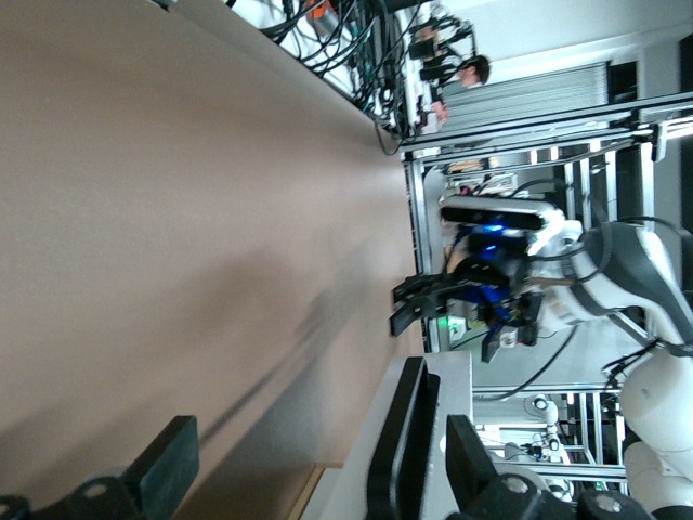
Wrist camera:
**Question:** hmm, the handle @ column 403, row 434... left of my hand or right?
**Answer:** That's right.

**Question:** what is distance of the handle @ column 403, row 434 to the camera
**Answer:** Maybe 219 mm.

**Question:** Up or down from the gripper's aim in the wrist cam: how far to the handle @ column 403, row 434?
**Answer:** I'd say 31 mm down.

